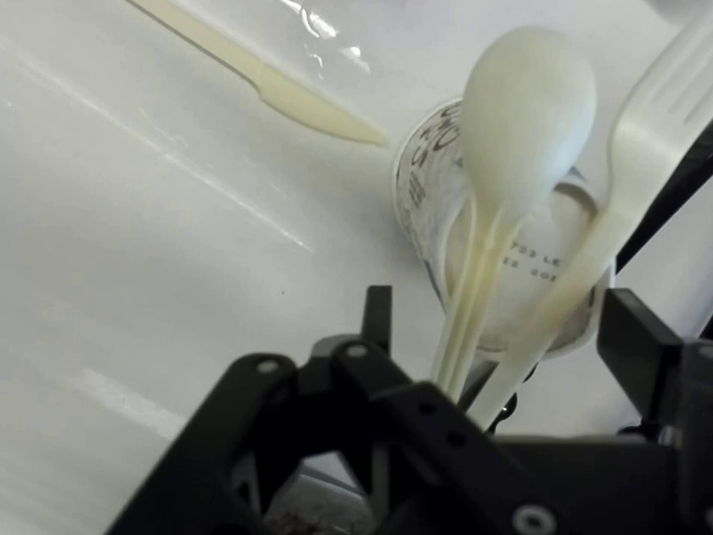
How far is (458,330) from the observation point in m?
0.168

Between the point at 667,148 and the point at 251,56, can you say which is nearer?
the point at 667,148

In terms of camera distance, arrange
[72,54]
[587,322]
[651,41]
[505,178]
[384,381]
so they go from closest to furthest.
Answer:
[384,381], [505,178], [587,322], [651,41], [72,54]

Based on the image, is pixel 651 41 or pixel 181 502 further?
pixel 651 41

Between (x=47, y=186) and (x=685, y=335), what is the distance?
34.8 centimetres

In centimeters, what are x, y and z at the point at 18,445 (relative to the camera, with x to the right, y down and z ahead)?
(-20.8, 11.0, 35.4)

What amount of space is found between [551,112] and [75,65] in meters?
0.226

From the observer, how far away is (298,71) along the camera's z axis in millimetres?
257

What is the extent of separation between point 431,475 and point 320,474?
287 millimetres

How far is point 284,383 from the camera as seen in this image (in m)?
0.112

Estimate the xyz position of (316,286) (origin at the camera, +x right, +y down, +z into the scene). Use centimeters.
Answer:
(-2.2, 1.0, 29.8)

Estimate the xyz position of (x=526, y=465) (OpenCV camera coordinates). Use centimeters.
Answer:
(2.8, 3.3, 8.8)

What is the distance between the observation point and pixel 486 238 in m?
0.157

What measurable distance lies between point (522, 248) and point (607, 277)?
0.027 m

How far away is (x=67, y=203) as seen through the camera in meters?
0.291

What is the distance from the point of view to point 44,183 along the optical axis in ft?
0.944

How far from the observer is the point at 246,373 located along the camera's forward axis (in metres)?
0.113

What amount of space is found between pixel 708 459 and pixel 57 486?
1.285 feet

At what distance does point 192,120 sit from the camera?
27.0 centimetres

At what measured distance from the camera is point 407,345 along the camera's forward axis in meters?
0.309

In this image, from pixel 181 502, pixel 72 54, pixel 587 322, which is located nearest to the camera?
pixel 181 502

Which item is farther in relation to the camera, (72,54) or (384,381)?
(72,54)

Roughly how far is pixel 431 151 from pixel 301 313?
5.06 inches
